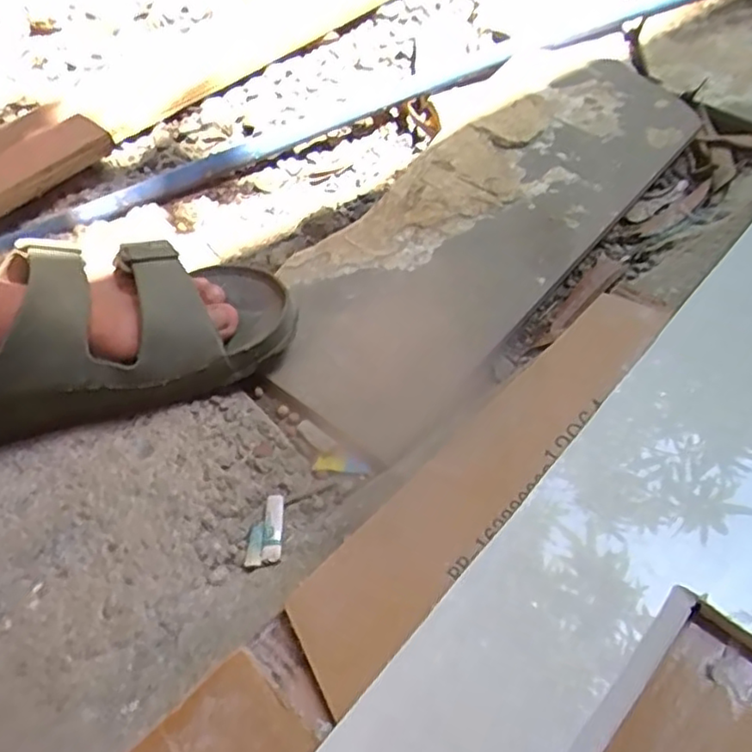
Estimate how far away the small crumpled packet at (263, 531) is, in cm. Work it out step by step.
Endpoints: (275, 494), (260, 567)
True size ~ 4.3 cm
Size in the image = sqrt((275 - 260)**2 + (567 - 494)**2) = 75 px
Focal length ~ 650 px
Distance = focal length * true size / size in the image = 650 * 4.3 / 75 = 37.3 cm
